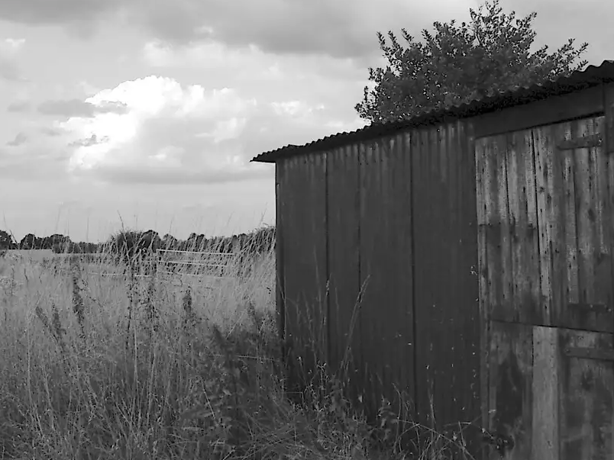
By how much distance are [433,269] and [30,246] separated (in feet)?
19.6

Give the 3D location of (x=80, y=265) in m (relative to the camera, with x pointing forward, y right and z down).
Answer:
(8.82, -2.51, 0.40)

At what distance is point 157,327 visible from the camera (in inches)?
268

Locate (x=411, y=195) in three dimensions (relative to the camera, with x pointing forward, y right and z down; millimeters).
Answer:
(5790, 743, -250)

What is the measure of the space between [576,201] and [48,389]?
4.19 meters

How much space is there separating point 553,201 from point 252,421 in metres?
2.84

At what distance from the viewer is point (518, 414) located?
4657 millimetres

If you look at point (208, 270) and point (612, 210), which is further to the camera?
point (208, 270)

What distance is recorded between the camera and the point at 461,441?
5.17 meters

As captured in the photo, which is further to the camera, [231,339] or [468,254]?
[231,339]

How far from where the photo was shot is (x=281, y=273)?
7683 millimetres

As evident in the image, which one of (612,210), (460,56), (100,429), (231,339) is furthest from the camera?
(460,56)

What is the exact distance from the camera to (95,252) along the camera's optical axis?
30.0ft

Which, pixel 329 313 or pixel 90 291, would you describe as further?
pixel 90 291

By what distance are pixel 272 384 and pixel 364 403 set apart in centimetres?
80

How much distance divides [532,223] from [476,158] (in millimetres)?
686

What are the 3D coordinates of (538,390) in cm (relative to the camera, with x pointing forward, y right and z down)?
(451, 125, 87)

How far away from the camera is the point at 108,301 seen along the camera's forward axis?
7.92 metres

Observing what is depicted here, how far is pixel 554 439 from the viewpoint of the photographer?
173 inches

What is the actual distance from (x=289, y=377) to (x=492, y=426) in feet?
8.67

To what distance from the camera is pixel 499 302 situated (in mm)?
4840

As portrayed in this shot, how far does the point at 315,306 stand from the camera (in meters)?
7.09

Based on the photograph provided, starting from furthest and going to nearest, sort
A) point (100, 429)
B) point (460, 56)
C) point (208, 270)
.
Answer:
point (460, 56)
point (208, 270)
point (100, 429)
